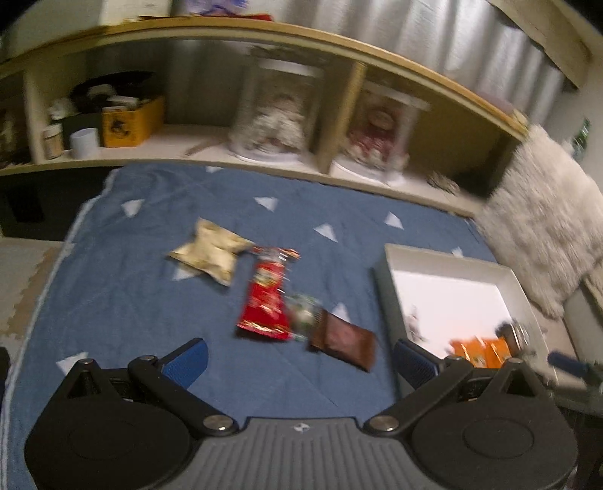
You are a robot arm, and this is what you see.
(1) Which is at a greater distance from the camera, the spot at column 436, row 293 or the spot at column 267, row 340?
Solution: The spot at column 436, row 293 is more distant.
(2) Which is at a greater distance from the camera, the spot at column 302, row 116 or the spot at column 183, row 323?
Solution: The spot at column 302, row 116 is more distant.
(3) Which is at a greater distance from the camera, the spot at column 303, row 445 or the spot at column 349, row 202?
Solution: The spot at column 349, row 202 is more distant.
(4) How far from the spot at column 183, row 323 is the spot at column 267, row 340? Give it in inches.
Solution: Around 3.8 in.
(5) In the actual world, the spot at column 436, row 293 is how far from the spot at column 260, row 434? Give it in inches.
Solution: approx 17.1 in
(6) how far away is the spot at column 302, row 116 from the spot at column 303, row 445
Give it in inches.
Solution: Around 22.9 in.
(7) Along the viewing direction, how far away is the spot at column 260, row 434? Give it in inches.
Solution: Maybe 2.3 in.
